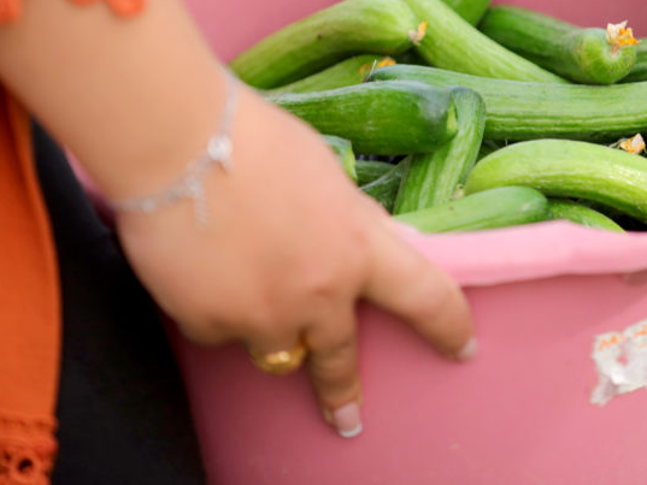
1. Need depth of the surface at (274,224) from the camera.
21.1 inches
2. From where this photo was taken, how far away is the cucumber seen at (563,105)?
31.1 inches
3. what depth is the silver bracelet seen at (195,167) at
20.8 inches
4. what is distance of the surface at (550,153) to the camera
29.0 inches
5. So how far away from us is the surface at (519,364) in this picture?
24.2 inches
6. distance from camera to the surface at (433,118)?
28.6 inches
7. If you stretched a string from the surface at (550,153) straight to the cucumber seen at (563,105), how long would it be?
2.3 inches
